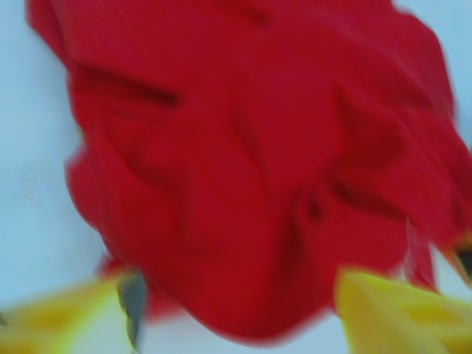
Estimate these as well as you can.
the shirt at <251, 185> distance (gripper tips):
2.9 inches.
